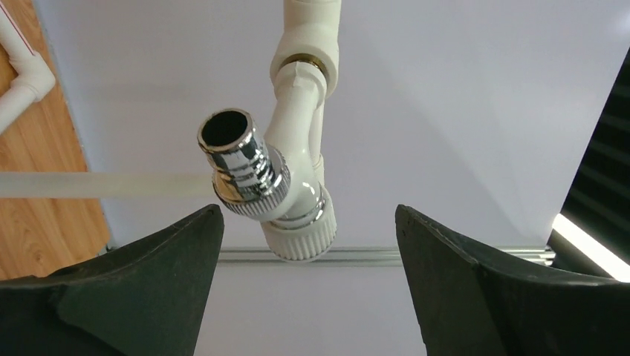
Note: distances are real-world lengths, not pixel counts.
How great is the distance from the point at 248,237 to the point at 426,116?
1.410 ft

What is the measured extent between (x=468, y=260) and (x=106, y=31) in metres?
0.60

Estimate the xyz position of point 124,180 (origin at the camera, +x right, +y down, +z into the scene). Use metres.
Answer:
(-0.179, 0.004, 0.303)

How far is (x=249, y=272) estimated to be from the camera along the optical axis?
25.50 inches

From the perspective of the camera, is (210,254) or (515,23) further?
(515,23)

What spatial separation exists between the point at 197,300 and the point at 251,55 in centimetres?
47.0

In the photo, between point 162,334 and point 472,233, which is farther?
point 472,233

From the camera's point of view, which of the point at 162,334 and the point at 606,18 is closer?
the point at 162,334

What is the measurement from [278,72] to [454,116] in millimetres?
482

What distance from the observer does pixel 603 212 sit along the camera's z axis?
127.4 cm

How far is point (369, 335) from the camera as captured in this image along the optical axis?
736 millimetres

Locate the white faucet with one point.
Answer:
[286, 186]

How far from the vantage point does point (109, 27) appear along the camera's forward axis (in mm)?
488

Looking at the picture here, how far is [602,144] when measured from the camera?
128.9cm

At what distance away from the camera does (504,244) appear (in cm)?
72.6

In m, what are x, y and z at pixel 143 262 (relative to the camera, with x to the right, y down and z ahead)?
(-0.044, 0.023, 0.083)

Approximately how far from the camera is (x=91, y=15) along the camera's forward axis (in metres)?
0.48

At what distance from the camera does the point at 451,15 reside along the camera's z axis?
1.649ft
